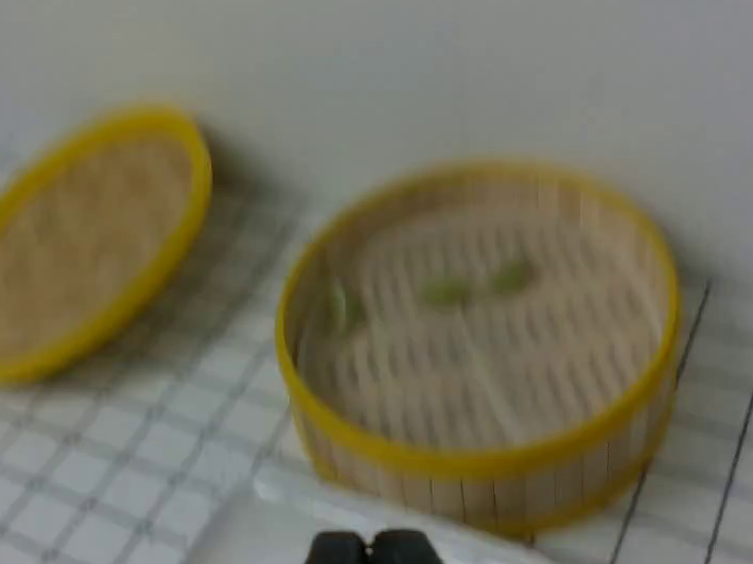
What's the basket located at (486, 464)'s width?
I'd estimate 26.3 centimeters.
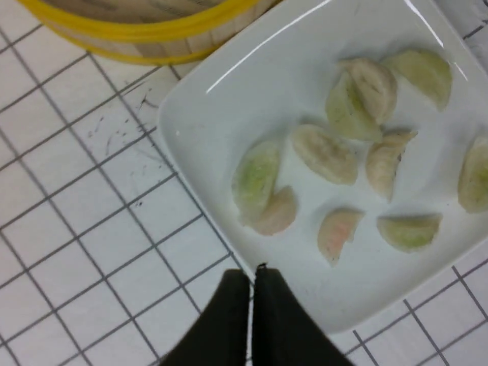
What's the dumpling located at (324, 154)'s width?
I'd estimate 3.1 centimeters.
